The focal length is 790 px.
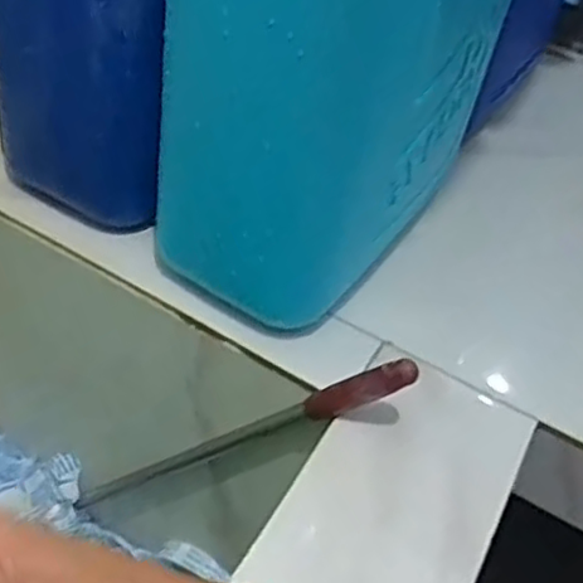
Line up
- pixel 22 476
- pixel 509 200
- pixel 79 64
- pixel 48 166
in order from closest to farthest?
1. pixel 79 64
2. pixel 48 166
3. pixel 22 476
4. pixel 509 200

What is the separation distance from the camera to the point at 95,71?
0.572 meters

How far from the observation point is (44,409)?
2.985 ft

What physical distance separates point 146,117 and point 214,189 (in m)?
0.087

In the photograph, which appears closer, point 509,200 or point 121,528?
point 121,528

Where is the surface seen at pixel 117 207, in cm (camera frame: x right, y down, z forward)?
(-14.7, -7.1, 65.3)

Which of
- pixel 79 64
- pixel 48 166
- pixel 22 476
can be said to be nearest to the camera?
pixel 79 64

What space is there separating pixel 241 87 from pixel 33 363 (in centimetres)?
53.6

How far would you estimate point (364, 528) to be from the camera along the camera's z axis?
539mm

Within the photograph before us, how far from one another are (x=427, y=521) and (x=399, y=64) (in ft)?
0.982

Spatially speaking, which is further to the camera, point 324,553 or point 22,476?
point 22,476

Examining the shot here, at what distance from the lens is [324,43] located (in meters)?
0.458

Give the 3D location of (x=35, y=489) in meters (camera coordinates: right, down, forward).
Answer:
(-0.277, 0.212, 0.854)

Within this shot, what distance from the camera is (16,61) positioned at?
1.983 feet

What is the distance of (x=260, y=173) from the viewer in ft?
1.713

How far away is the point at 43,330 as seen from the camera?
2.935ft

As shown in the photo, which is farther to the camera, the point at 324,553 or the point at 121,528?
the point at 121,528

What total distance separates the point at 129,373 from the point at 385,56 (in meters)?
0.535

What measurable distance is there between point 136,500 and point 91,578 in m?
0.671

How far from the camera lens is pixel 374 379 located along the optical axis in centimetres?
55.8

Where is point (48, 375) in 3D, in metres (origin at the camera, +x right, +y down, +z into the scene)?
(-0.281, 0.097, 0.903)

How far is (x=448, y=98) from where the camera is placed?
1.935ft

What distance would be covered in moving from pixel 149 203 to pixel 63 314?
304 millimetres
